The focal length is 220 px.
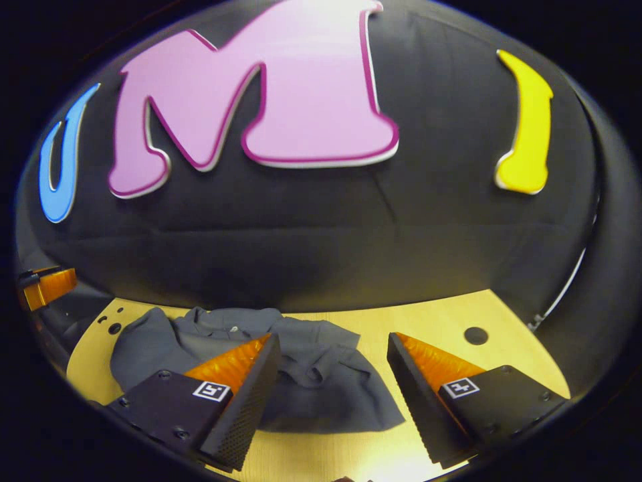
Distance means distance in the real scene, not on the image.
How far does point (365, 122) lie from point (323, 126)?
1.57 inches

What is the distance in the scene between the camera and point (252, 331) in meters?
0.338

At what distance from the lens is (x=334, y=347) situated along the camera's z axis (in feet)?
1.000

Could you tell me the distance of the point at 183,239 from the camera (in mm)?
252

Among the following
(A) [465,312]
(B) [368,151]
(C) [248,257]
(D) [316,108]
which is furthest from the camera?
(A) [465,312]

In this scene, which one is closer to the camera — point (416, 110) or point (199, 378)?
point (199, 378)

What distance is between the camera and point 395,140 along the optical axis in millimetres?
183

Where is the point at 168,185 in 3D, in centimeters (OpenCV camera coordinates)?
(-17.7, -7.4, 19.6)

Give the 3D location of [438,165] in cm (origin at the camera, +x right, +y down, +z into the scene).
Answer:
(13.3, -9.9, 20.6)

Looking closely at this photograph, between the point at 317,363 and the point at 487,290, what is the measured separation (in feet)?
1.463

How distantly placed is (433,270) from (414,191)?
0.177m

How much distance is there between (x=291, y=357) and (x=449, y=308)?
0.336 metres

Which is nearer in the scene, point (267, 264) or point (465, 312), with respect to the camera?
point (267, 264)

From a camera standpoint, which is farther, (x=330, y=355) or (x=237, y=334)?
(x=237, y=334)

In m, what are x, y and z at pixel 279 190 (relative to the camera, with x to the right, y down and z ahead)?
(-0.044, -0.060, 0.218)

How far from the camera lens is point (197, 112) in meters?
0.149

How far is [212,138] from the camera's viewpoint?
0.555ft

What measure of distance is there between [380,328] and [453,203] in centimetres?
27.6

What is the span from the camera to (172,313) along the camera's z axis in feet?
1.218

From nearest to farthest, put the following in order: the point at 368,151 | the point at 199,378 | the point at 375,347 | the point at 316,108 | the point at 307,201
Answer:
the point at 199,378
the point at 316,108
the point at 368,151
the point at 307,201
the point at 375,347

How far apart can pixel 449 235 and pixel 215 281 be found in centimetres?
36.9

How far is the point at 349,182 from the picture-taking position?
0.218 meters

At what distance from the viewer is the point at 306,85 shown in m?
0.148
